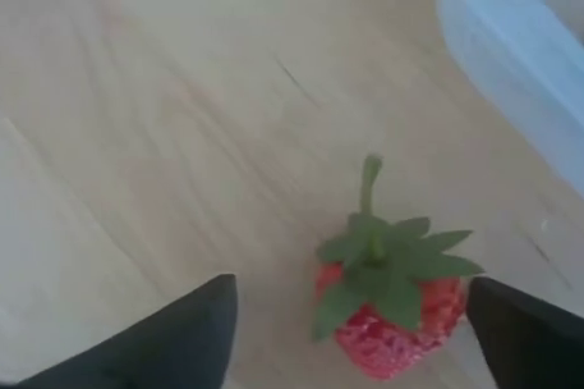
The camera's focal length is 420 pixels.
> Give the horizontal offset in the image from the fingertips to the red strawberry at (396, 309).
Close to 0.3 inches right.
